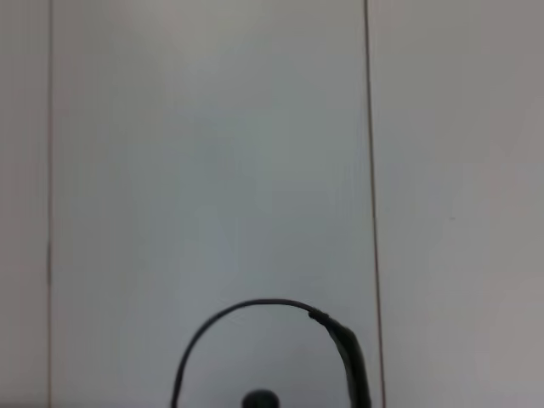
Hey, which is nearer the camera, the spot at 82,157 or the spot at 488,108?
[1] the spot at 82,157
[2] the spot at 488,108
Answer: [2] the spot at 488,108
Verify: the spot at 73,201 has smaller depth from the camera than the spot at 372,147.
[1] No
[2] Yes
Answer: [1] No
the depth at the spot at 58,331?
[1] 192 cm
[2] 63 cm
[3] 110 cm
[4] 335 cm
Answer: [2] 63 cm
